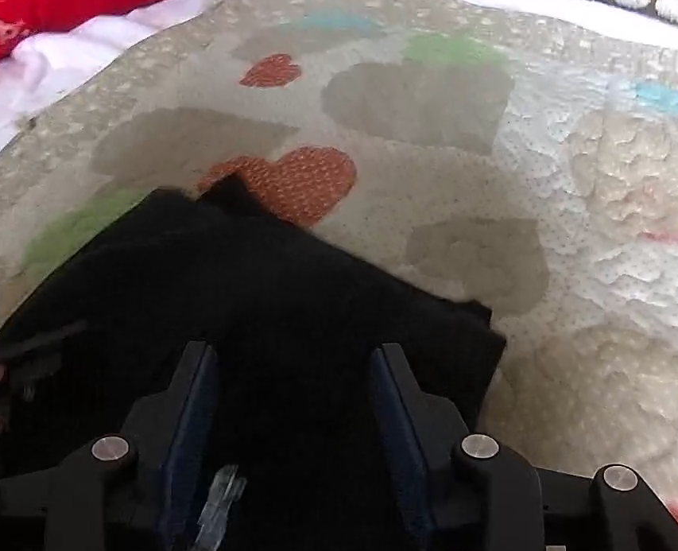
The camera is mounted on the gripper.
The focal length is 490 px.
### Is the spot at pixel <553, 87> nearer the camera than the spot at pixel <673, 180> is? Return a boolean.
false

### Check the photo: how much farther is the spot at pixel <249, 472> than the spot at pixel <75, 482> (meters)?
0.063

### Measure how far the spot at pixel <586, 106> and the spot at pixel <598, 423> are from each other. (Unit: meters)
0.216

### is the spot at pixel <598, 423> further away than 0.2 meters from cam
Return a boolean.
false

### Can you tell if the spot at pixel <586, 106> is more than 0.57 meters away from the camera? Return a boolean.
false

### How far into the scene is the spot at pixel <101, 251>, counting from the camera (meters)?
0.175

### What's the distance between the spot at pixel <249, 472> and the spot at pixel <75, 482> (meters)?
0.069

